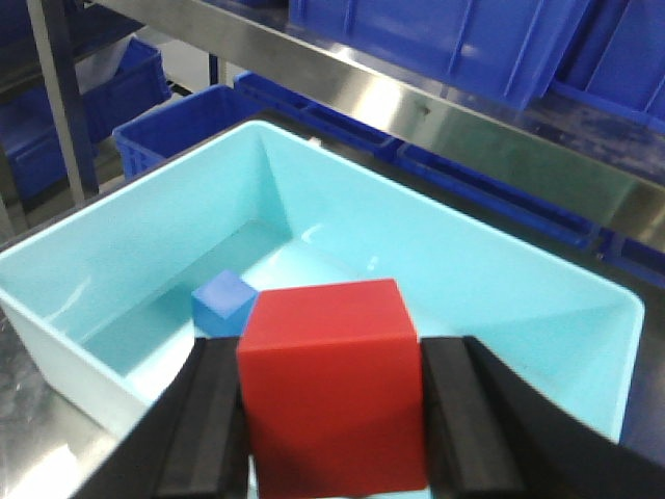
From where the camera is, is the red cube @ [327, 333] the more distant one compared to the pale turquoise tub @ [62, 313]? No
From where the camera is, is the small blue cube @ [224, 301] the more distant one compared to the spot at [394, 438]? Yes
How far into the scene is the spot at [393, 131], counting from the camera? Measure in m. 0.544 meters
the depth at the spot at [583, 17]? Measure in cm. 54.2 centimeters
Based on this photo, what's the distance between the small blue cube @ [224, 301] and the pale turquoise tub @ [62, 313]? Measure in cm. 10.2 centimeters
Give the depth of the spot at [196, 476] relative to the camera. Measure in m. 0.071 meters
